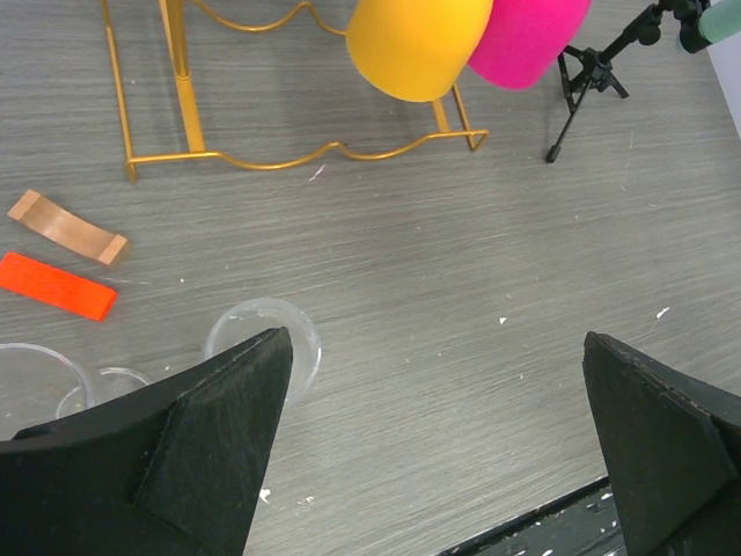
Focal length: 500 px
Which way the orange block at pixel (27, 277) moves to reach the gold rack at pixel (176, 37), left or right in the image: right.
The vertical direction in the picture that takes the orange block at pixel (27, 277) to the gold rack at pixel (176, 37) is up.
